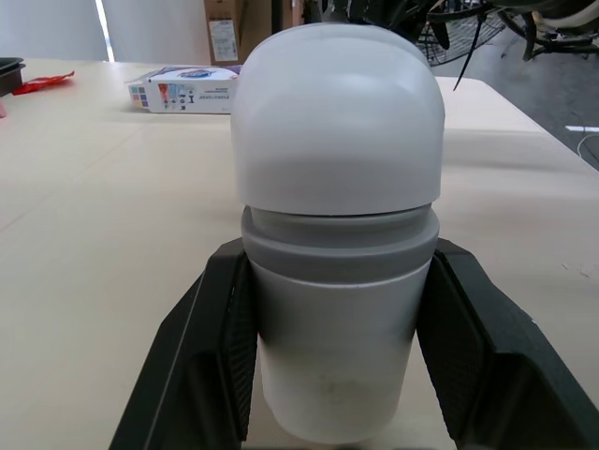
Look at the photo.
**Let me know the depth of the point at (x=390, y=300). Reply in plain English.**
The distance from the camera to the point at (x=390, y=300) is 0.070 m.

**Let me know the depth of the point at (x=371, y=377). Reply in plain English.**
The distance from the camera to the point at (x=371, y=377) is 0.081 m.

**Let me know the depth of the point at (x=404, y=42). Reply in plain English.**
The distance from the camera to the point at (x=404, y=42) is 0.070 m.

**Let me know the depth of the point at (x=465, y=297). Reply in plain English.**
The distance from the camera to the point at (x=465, y=297) is 0.066 m.

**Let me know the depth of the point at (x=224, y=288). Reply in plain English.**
The distance from the camera to the point at (x=224, y=288) is 0.069 m.

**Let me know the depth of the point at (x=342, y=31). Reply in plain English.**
The distance from the camera to the point at (x=342, y=31) is 0.069 m.

